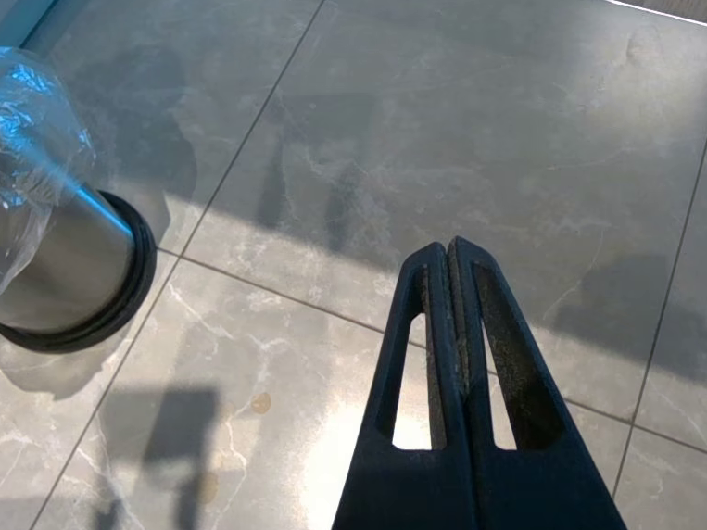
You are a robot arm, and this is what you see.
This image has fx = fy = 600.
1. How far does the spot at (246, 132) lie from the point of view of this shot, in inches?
33.9 in
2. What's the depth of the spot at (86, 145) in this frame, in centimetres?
65.2 cm
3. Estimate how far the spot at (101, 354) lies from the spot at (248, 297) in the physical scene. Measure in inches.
7.8 in
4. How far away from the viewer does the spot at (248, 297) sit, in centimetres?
76.8 cm
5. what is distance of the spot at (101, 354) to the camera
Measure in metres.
0.767 m
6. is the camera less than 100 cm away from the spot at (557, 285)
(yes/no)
Yes
